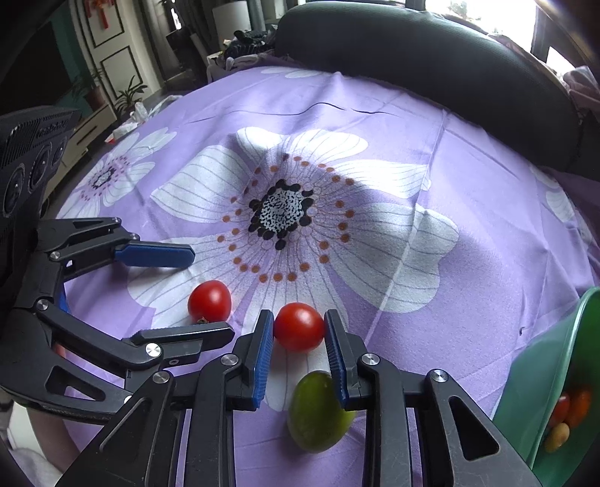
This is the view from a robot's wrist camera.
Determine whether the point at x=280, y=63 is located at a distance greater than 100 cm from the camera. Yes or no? no
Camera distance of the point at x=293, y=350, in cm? About 11 cm.
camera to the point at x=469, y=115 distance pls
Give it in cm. Around 27 cm.
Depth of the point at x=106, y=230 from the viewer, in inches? Somewhere near 5 in.
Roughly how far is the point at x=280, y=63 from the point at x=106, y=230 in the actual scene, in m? About 0.56 m apart.
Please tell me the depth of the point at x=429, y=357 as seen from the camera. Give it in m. Looks like 0.10 m.
